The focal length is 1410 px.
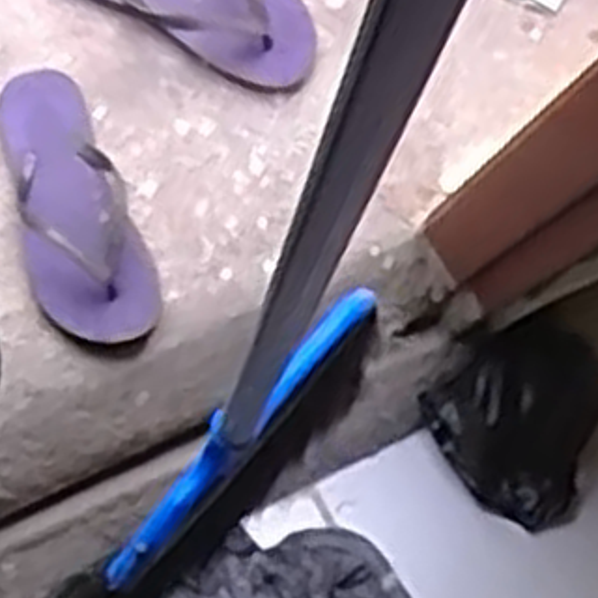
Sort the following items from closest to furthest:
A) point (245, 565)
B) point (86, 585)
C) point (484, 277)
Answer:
point (86, 585)
point (484, 277)
point (245, 565)

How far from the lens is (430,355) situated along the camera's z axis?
4.419 ft

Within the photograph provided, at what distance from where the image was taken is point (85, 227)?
1.202m

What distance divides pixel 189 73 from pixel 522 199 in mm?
382

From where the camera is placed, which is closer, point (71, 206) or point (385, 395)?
point (71, 206)

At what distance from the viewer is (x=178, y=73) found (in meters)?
1.291

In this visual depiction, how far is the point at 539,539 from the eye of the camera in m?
1.384

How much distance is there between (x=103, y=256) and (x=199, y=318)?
0.339 ft

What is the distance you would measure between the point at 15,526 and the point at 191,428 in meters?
0.182

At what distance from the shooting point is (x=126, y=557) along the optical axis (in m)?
0.775

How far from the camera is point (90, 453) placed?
124.6 centimetres

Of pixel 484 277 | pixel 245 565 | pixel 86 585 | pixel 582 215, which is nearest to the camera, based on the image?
pixel 86 585

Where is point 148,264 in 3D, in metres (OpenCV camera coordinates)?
(-0.131, -0.030, 1.225)

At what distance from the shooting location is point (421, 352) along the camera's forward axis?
4.402 ft

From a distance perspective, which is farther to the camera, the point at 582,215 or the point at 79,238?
the point at 79,238

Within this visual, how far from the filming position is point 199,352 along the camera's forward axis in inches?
48.91

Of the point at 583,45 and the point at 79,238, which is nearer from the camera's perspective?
the point at 79,238

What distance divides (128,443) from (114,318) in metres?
0.121

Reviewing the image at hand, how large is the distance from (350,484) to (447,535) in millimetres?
103

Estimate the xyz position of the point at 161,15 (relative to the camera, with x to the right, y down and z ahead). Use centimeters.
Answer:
(-12.3, -25.5, 126.3)

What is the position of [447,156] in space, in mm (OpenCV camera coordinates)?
(133, -130, 1305)

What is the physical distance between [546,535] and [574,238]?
450mm

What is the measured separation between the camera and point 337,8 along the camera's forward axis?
1.318 m
